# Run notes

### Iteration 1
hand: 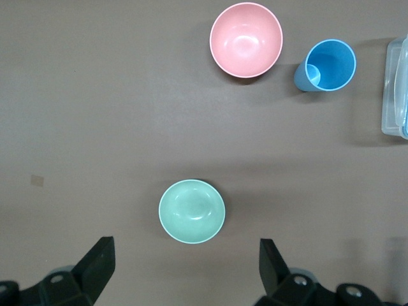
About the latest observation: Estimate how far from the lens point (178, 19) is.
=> 50.8 cm.
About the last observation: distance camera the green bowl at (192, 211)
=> 54.4 cm.

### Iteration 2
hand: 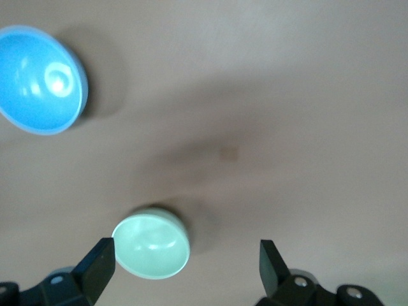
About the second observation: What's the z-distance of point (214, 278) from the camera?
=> 49.7 cm.
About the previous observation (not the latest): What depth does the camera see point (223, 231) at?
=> 55.7 cm.
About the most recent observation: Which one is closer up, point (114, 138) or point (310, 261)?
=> Point (114, 138).
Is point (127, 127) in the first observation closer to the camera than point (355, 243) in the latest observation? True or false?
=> False.
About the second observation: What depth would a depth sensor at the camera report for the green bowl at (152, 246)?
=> 45.0 cm.
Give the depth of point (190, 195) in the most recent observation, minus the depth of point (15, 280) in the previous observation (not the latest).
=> -15.8 cm.
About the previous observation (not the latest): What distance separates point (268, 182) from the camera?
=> 53.8 cm.
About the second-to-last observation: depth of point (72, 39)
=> 52.2 cm.
